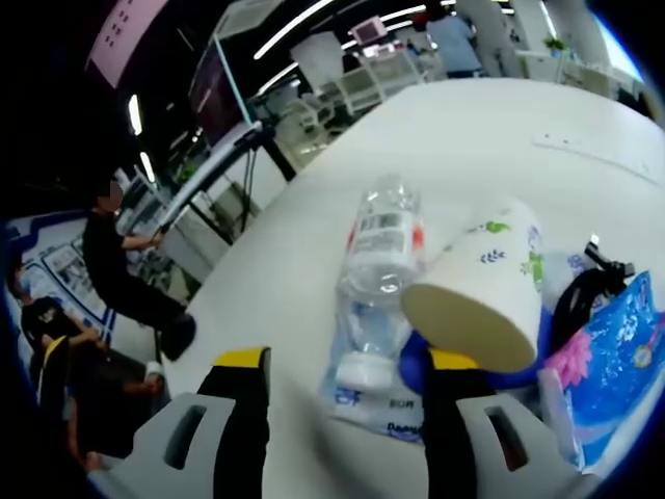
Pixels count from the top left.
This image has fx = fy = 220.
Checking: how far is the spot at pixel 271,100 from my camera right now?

approx. 375.2 centimeters

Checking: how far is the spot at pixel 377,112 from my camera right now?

approx. 55.5 centimeters

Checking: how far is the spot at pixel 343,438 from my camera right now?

approx. 11.3 centimeters

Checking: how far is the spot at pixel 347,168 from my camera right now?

approx. 36.6 centimeters

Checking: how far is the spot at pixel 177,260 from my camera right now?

approx. 129.5 centimeters

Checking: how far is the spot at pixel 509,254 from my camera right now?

approx. 7.4 centimeters

